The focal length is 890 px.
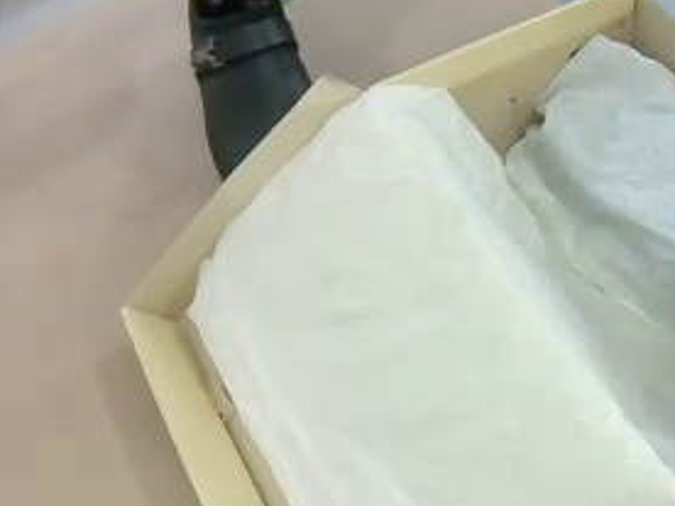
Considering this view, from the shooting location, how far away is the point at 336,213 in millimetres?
483

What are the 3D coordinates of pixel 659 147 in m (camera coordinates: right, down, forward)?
(0.191, -0.066, 0.511)

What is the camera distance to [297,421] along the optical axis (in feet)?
1.62

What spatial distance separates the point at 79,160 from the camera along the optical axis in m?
0.81

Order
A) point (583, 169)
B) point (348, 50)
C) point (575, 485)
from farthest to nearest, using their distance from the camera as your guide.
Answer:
point (348, 50)
point (583, 169)
point (575, 485)

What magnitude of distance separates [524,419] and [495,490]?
1.52 inches

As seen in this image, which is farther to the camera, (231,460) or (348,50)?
(348,50)

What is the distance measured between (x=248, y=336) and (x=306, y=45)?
35.1 cm

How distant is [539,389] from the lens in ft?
1.28

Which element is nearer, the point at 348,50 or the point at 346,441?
the point at 346,441

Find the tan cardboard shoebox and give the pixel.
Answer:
[228, 492]

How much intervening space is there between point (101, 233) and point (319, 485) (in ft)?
1.14

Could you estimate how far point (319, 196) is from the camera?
491 millimetres

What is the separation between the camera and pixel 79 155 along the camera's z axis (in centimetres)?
81.2

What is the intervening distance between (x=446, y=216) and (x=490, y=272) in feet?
0.13

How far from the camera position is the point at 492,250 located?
418mm

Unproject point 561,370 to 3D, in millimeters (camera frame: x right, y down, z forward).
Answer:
(99, 52, 386)

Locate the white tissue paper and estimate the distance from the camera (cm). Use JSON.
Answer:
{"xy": [434, 372], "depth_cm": 43.3}

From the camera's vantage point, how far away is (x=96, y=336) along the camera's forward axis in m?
0.67
